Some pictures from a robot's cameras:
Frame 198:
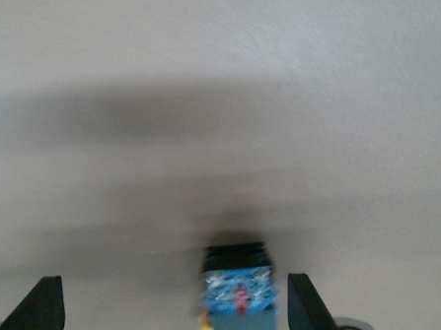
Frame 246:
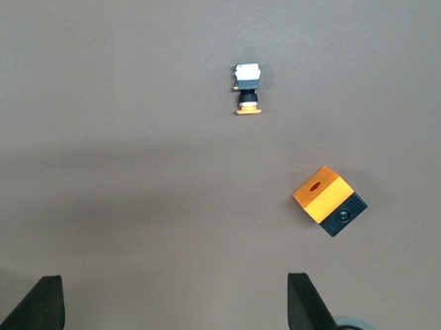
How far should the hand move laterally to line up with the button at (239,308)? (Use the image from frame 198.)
The TCP must translate sideways to align with the button at (239,308), by 30 mm right.
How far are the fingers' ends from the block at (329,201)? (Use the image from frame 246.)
The block at (329,201) sits 444 mm from the gripper's fingertips.
